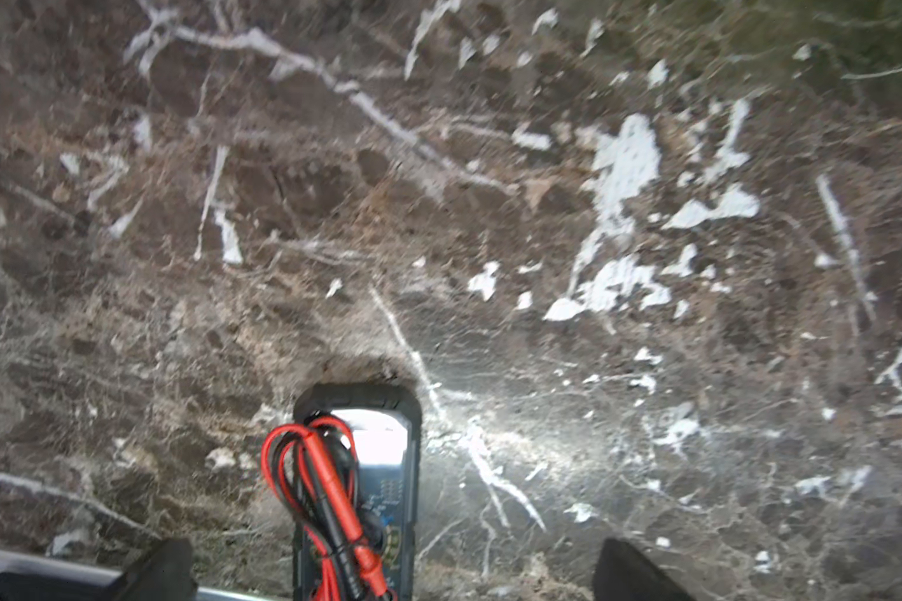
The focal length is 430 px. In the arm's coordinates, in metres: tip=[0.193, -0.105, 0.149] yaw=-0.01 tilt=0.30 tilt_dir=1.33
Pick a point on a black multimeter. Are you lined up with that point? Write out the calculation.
Black multimeter: pixel (382, 413)
Going straight down, the gripper lands at: (374, 371)
Offset right in the picture ≈ 0.003 m
Offset up in the picture ≈ -0.012 m
Picture right, in the arm's axes = (cos(yaw), sin(yaw)) = (cos(-0.01), sin(-0.01)) = (1.000, -0.010)
Picture up, in the arm's axes = (-sin(yaw), cos(yaw)) = (0.010, 1.000)
Move = offset right * picture right + offset up * picture up = 0.003 * (1.000, -0.010) + (-0.012) * (0.010, 1.000) = (0.003, -0.012) m
Goal = tip + move = (0.193, -0.105) + (0.003, -0.012) = (0.196, -0.117) m
Distance to move = sqrt(0.003^2 + (-0.012)^2) = 0.012 m
Lined up (within 0.02 m)? 0.012 < 0.02, so yes
